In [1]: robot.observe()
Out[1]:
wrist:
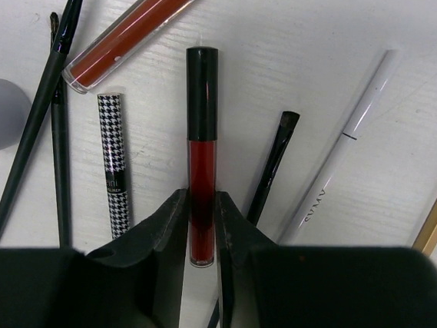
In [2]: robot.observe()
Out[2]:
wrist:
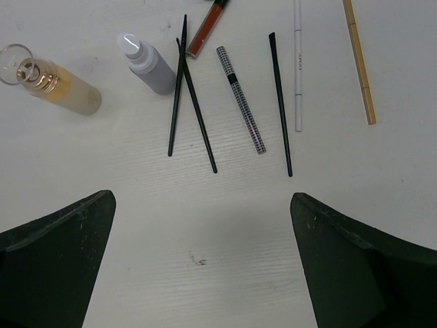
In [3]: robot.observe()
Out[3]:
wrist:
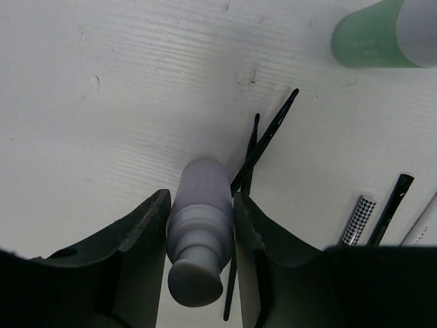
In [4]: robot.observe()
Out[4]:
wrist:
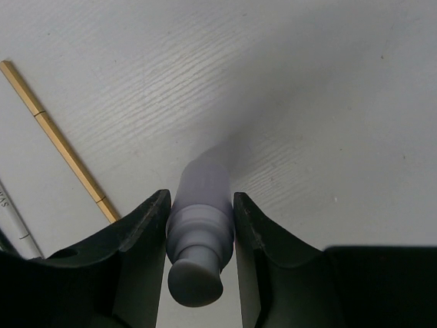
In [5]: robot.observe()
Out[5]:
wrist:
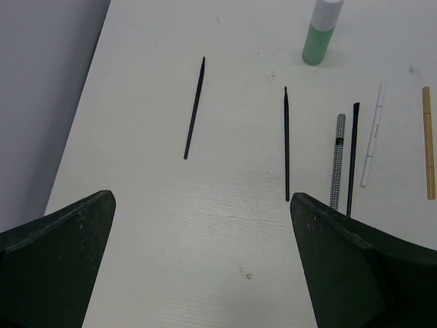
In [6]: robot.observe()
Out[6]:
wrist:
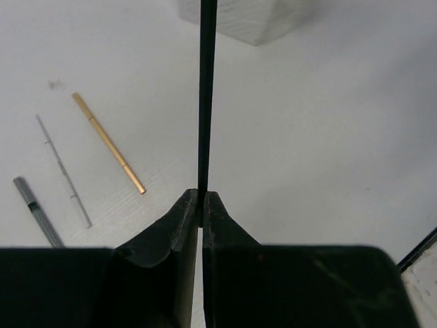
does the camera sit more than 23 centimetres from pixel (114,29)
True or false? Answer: true
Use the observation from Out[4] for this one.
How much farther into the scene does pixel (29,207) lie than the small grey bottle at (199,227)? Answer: 11.2 centimetres behind.
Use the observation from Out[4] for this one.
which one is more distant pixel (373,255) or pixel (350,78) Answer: I'd go with pixel (350,78).
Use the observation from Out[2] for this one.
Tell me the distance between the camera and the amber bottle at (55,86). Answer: That's 27.0 centimetres.
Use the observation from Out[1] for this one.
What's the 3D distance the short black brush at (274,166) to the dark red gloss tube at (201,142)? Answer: approx 3.7 centimetres
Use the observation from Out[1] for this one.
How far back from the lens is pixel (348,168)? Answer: It's 14.5 centimetres away.
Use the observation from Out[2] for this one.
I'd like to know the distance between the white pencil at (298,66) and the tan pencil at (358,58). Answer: I get 6.6 centimetres.
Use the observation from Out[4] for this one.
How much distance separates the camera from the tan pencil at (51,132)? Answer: About 20.4 centimetres from the camera.
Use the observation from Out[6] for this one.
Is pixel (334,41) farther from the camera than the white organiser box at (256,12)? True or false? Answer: true
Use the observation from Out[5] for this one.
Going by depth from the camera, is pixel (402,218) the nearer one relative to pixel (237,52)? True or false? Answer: true
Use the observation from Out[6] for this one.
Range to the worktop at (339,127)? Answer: Its depth is about 40.2 centimetres.
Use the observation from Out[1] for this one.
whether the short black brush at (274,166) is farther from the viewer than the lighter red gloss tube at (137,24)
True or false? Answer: true
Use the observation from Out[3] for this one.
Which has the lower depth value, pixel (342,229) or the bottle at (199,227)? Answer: The bottle at (199,227) is nearer.
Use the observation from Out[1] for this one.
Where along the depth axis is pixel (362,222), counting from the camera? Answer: 15.4 centimetres.
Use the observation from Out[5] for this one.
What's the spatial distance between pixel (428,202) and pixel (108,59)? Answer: That's roughly 48.8 centimetres.
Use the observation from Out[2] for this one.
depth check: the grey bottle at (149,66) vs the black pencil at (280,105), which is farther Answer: The black pencil is farther.
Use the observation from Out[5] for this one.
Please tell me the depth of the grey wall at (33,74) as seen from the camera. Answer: The camera is 39.9 centimetres from the grey wall at (33,74).
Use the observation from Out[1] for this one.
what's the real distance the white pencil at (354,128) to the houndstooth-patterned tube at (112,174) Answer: Around 11.5 centimetres, point to point.
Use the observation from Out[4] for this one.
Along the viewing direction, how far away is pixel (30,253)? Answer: About 23.4 centimetres from the camera.
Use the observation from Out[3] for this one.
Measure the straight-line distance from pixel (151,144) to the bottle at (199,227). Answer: Roughly 9.7 centimetres.
